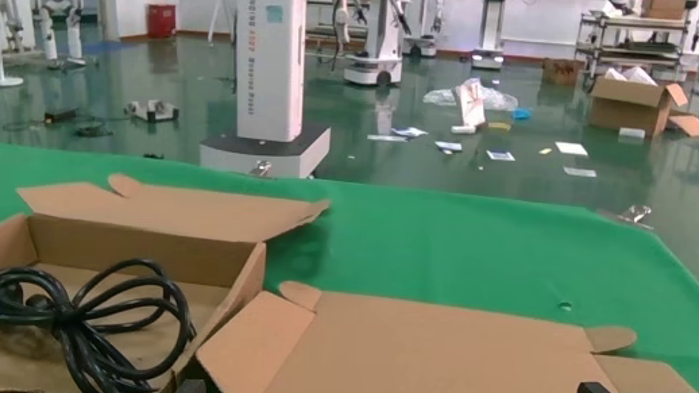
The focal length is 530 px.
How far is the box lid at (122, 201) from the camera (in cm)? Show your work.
Real size ≈ 30.7 cm
Edges: (23, 189), (301, 224)
Apparent size = √((301 - 23)² + (224 - 189)²) = 280 px
Distance from the camera = focal length · real size / apparent size = 530 · 30.7 / 280 = 58.1 cm
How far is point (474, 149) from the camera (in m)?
3.81
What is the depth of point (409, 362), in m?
0.38
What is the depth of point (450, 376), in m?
0.37
